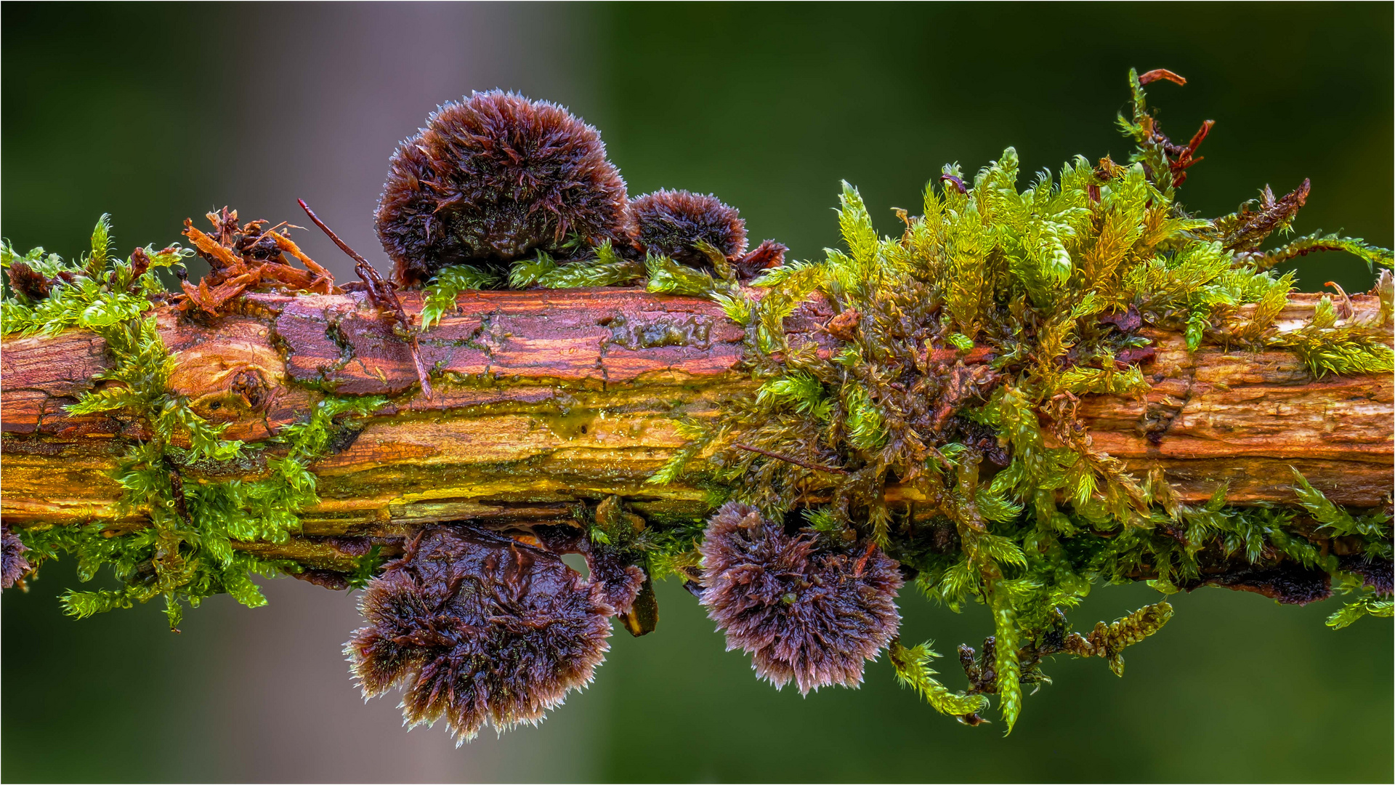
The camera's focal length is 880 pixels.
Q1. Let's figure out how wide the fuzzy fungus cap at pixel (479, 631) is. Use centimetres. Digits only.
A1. 1.8

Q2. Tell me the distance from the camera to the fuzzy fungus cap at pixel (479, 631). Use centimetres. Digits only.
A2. 6.2

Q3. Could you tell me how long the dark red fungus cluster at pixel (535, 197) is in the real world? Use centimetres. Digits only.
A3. 3.0

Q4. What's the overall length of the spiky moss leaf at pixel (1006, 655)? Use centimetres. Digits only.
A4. 1.1

